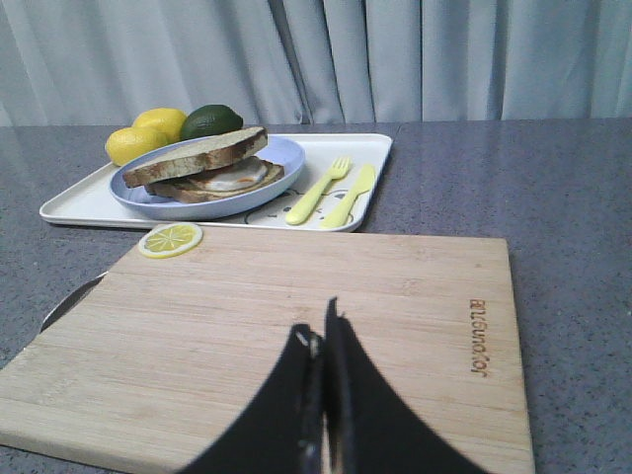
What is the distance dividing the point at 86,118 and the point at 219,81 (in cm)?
31.6

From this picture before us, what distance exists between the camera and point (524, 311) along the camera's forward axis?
338 millimetres

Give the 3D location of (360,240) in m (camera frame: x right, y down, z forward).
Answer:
(0.035, 0.012, 0.411)

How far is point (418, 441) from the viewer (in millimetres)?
68

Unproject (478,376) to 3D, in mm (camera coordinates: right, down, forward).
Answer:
(89, 84, 273)

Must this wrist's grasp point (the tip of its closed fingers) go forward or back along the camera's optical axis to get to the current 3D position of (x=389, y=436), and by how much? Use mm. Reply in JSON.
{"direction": "back", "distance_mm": 48}

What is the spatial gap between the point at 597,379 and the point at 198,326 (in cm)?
25.3

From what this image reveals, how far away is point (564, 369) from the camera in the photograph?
0.955 feet

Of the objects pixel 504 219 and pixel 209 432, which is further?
pixel 504 219

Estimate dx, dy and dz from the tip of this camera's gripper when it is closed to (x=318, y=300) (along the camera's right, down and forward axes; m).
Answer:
(-0.002, 0.021, 0.231)

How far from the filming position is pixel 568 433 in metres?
0.256

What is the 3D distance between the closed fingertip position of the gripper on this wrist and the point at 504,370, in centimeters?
19.4

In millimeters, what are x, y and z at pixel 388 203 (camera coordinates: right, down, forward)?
(72, -24, 507)

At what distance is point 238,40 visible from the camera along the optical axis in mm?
733

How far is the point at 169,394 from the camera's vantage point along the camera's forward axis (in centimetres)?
28.9

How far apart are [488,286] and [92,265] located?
14.37 inches

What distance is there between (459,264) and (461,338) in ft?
0.265

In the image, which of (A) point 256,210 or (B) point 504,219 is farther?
(A) point 256,210

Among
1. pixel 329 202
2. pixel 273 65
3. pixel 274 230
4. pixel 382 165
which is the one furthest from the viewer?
pixel 273 65

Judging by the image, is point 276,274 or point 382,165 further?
point 382,165

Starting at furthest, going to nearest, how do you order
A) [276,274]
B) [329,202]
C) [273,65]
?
[273,65]
[329,202]
[276,274]

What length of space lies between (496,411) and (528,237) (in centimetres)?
20.8

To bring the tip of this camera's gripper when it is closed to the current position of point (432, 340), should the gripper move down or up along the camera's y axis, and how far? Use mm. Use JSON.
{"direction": "down", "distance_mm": 39}

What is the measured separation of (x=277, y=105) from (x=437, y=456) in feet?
2.429

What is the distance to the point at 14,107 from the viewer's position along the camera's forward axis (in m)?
0.943

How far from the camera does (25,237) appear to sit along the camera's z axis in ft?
1.808

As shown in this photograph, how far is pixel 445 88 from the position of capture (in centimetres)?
67.5
